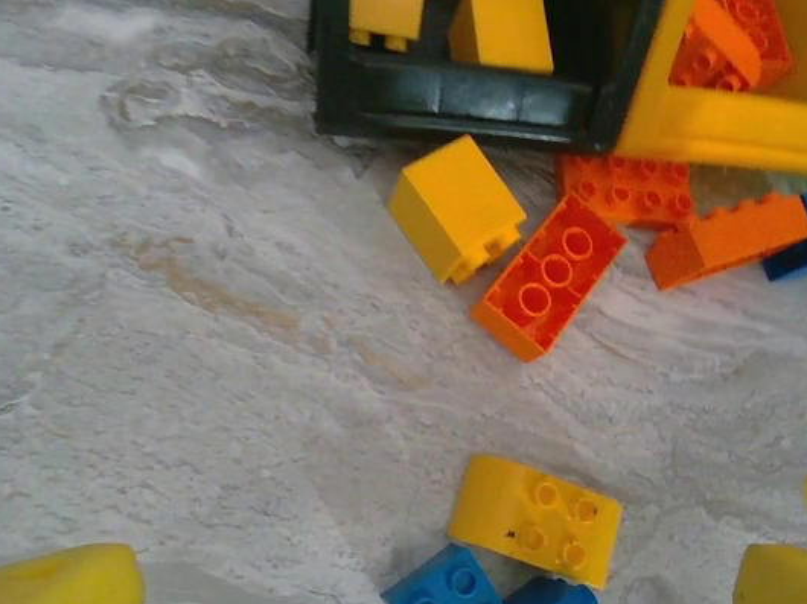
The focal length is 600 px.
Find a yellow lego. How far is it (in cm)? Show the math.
Position in the image: (515, 511)
Opposite edges: (460, 492), (613, 544)
Span in the image = √((613 - 460)² + (544 - 492)²) = 162 px
Actual span ≈ 5.9 cm
Distance = focal length · actual span / span in the image = 600 · 5.9 / 162 = 21.9 cm
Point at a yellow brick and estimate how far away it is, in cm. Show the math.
Position in the image: (498, 29)
Opposite edges: (449, 31), (547, 31)
Span in the image = 547 - 449 = 98 px
Actual span ≈ 4.1 cm
Distance = focal length · actual span / span in the image = 600 · 4.1 / 98 = 25.1 cm
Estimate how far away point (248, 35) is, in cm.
24.5
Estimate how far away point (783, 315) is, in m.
0.283
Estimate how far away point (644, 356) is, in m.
0.258
